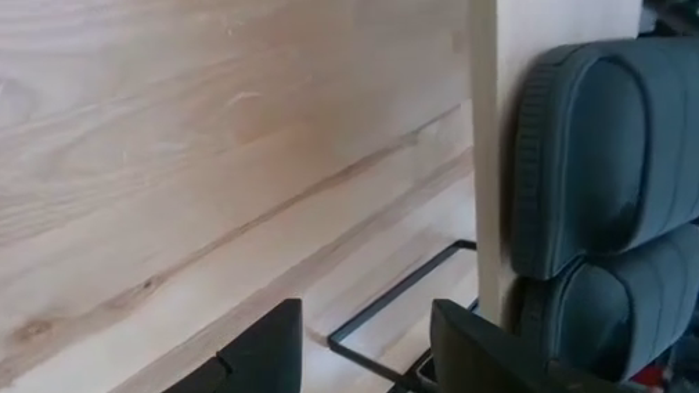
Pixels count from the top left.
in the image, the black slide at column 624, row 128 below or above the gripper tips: above
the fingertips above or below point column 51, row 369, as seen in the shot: above
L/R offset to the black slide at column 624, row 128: right: 108 mm
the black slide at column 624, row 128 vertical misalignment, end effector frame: up: 38 mm
